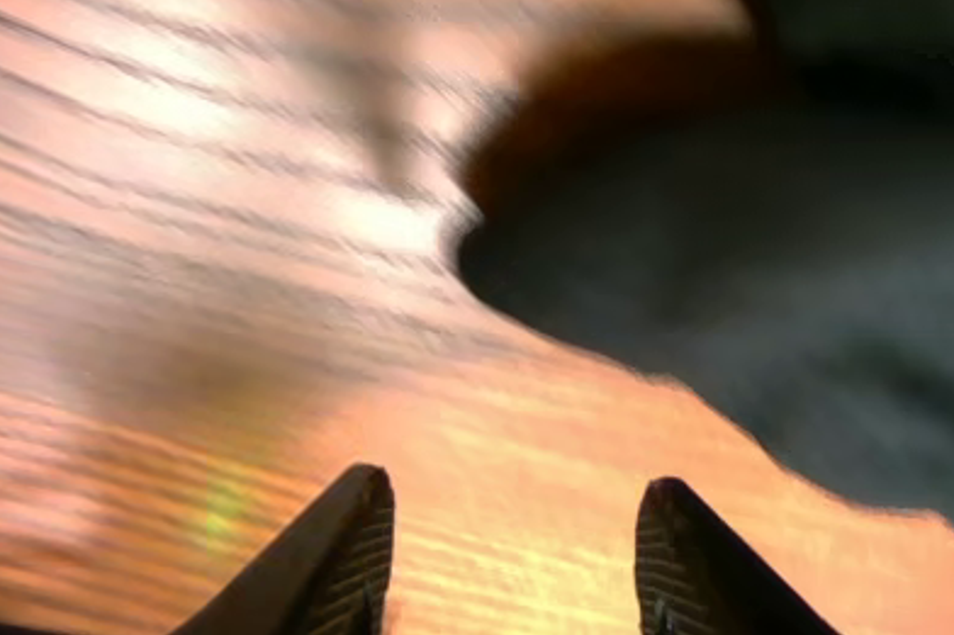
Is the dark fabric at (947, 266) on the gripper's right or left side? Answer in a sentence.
Horizontally, the dark fabric at (947, 266) is offset from the gripper to the right.
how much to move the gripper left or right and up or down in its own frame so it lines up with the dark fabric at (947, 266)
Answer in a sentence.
The gripper should go 0.058 metres to the right and 0.021 metres up.
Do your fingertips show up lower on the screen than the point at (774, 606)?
No.
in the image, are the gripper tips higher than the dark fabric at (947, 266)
No.
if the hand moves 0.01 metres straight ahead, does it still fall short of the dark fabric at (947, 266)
Yes.
